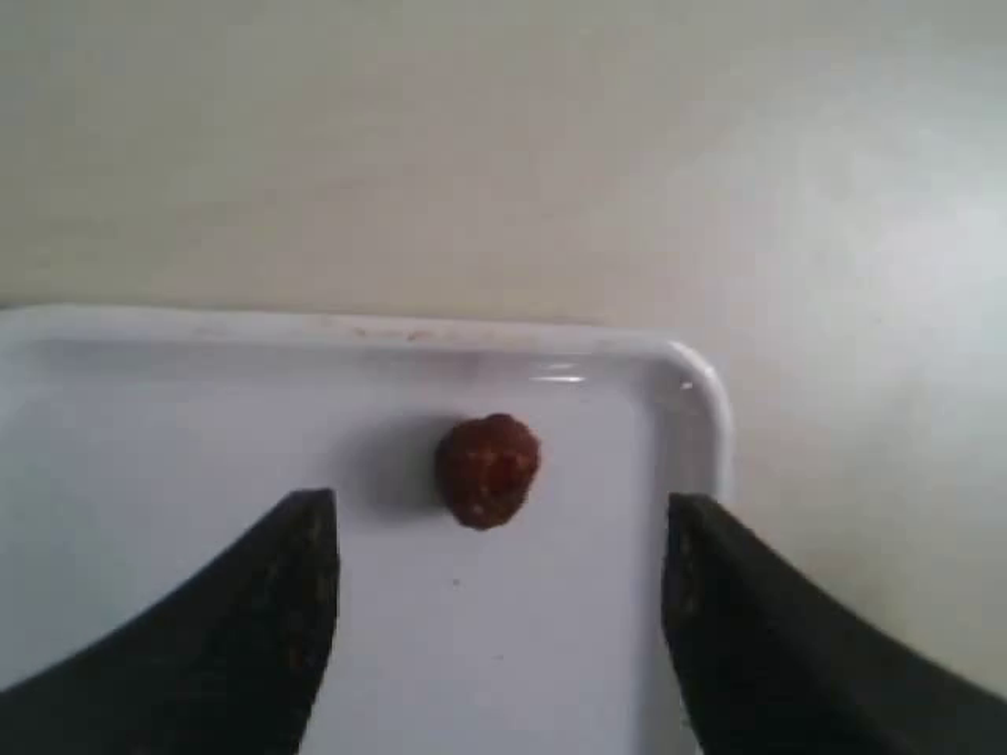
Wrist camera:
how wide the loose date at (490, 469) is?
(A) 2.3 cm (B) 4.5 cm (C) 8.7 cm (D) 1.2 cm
A
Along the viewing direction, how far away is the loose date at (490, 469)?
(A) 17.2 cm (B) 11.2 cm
A
